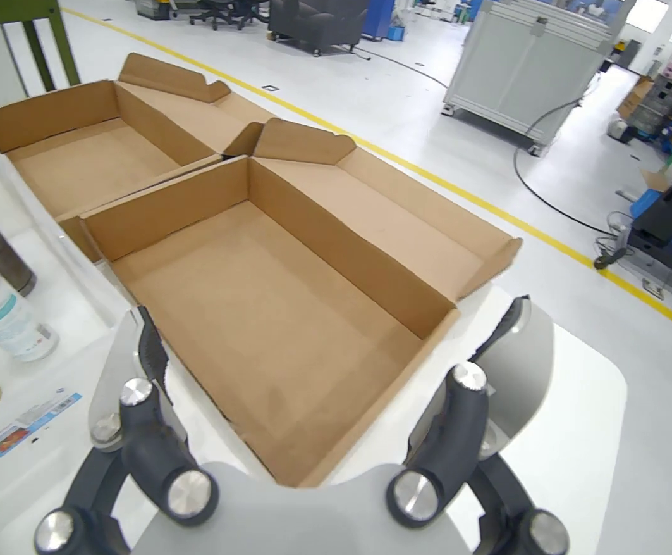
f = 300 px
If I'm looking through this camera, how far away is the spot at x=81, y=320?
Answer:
Estimated at 28.6 cm.
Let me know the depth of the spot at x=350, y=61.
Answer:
Maybe 329.4 cm.
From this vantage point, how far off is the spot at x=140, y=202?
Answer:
31.8 cm from the camera.
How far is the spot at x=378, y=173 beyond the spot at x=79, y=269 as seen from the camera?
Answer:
It's 31.8 cm farther away.
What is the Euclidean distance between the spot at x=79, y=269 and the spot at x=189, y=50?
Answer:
My estimate is 356.6 cm.
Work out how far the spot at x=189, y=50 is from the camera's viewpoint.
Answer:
Close to 278.3 cm.
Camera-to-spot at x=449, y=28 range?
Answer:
About 588.1 cm.
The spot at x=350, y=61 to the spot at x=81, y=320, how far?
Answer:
Looks like 387.1 cm.
